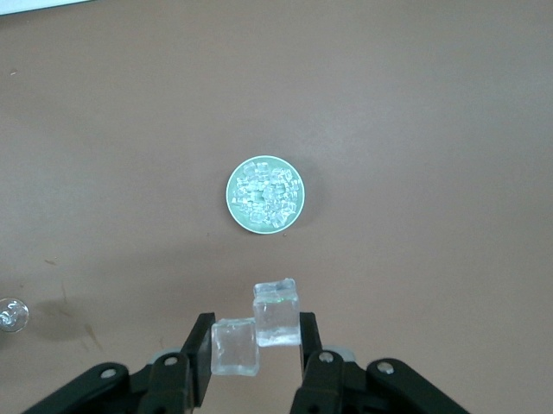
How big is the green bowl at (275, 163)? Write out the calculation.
Actual size: about 13.8 cm
Edge pixels: (265, 155), (265, 234)
Size in the image = 234 - 155 = 79 px
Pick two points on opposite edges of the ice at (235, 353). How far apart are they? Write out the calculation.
Actual size: about 2.5 cm
Edge pixels: (235, 319), (235, 374)
Size in the image = 374 - 319 = 55 px
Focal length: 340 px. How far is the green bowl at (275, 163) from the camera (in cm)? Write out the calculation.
Depth = focal length * actual size / size in the image = 340 * 13.8 / 79 = 59.4 cm
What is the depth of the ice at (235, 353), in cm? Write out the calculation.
Depth = focal length * actual size / size in the image = 340 * 2.5 / 55 = 15.5 cm
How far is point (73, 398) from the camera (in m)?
0.095
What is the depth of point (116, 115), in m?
0.614
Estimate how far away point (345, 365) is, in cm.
11.6
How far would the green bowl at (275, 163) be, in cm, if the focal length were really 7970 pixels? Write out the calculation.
Depth = focal length * actual size / size in the image = 7970 * 13.8 / 79 = 1392.2 cm
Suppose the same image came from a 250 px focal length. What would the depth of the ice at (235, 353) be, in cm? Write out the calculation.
Depth = focal length * actual size / size in the image = 250 * 2.5 / 55 = 11.4 cm
